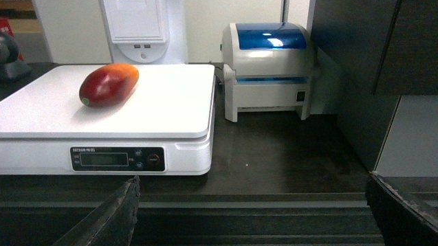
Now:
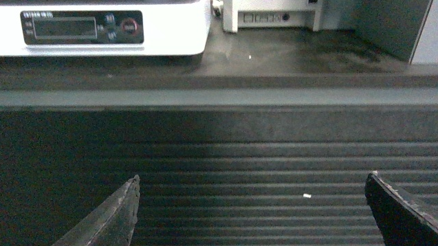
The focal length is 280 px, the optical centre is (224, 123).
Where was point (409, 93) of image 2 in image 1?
hidden
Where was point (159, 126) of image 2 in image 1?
[176, 226]
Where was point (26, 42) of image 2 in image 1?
[74, 169]
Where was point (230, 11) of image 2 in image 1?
[231, 106]
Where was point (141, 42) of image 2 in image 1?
[163, 170]
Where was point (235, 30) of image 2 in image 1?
[235, 121]
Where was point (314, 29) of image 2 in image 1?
[302, 118]
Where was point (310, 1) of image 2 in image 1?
[298, 100]
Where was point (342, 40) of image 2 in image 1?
[323, 134]
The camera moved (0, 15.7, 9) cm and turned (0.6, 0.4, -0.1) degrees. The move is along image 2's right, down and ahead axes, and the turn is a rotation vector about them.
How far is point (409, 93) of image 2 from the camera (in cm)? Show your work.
In image 1: hidden, so can't triangulate
Estimated depth ≈ 31.7 cm
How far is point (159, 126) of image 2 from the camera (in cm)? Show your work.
In image 1: (176, 226)
Lens distortion: small
Corrected for the turn = (176, 226) rotated by (-0.6, -0.4, 0.1) degrees = (174, 229)
Parallax in y = 229 - 126 = 103 px
Pixels from centre = 229 - 123 = 106 px
Depth = (focal length * move down - pixels from centre * move ahead) / parallax = (280 * 15.7 - 106 * 9) / 103 = (4396 - 954) / 103 = 3442 / 103 = 33.4 cm
